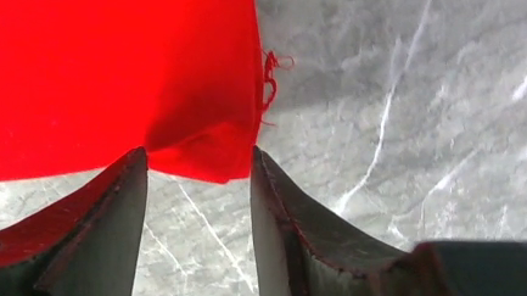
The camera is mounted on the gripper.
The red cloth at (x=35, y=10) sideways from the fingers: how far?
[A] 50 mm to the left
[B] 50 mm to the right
[A] 50 mm to the left
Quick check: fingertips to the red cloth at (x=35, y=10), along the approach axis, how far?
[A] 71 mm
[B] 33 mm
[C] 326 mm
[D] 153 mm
[B] 33 mm
